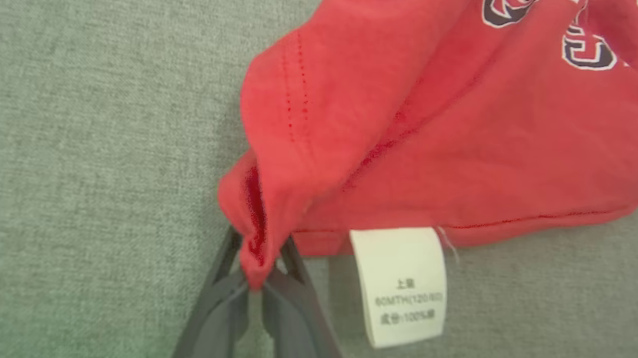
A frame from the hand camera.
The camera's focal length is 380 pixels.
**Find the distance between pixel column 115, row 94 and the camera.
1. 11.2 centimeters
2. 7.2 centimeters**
1

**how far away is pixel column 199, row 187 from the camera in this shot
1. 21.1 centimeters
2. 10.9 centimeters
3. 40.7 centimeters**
2

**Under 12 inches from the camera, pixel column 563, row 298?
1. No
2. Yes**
2

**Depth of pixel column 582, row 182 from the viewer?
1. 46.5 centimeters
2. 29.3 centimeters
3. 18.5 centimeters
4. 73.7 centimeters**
3

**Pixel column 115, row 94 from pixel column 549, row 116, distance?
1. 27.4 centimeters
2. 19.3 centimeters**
2

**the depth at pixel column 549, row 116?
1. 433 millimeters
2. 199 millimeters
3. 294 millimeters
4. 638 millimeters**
2

